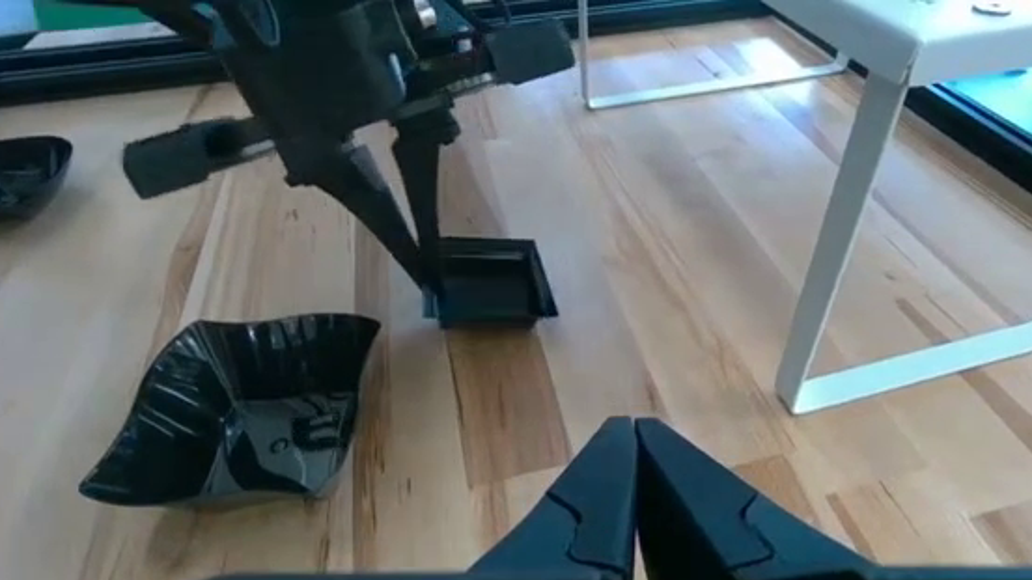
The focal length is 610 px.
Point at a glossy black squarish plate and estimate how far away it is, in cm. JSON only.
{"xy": [241, 420], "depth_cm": 26.2}
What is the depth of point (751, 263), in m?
0.333
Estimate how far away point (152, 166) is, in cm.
23.5
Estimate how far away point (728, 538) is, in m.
0.064
